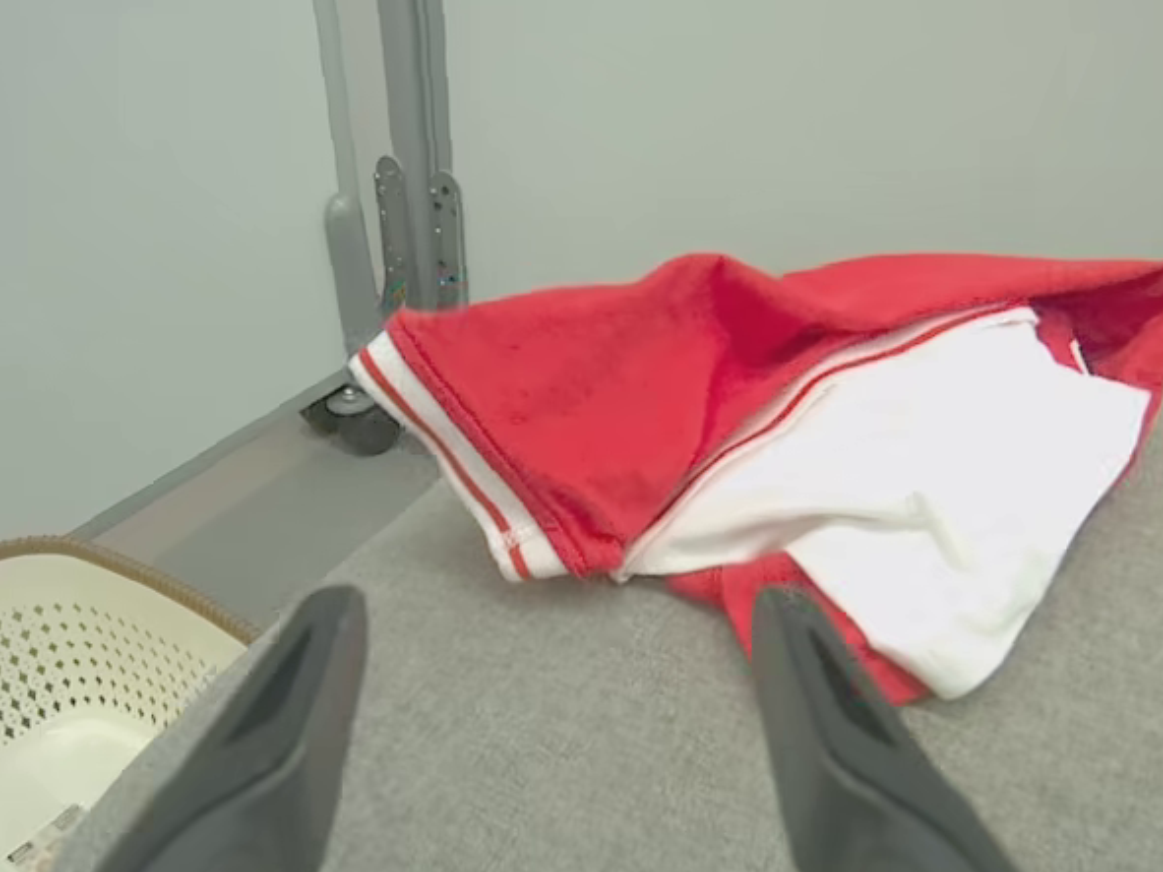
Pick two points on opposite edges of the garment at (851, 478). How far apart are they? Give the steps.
True span ≈ 18.3 cm
Edge pixels: (447, 478), (1116, 478)
Span in pixels = 1116 - 447 = 669 px
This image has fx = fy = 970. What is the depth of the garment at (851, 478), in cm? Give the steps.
Depth = focal length × true span / span in pixels = 970 × 18.3 / 669 = 26.5 cm
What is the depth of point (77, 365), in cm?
72.6
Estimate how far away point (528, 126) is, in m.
0.91
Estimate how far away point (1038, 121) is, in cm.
68.1
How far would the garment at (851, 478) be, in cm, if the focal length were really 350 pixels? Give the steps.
Depth = focal length × true span / span in pixels = 350 × 18.3 / 669 = 9.6 cm
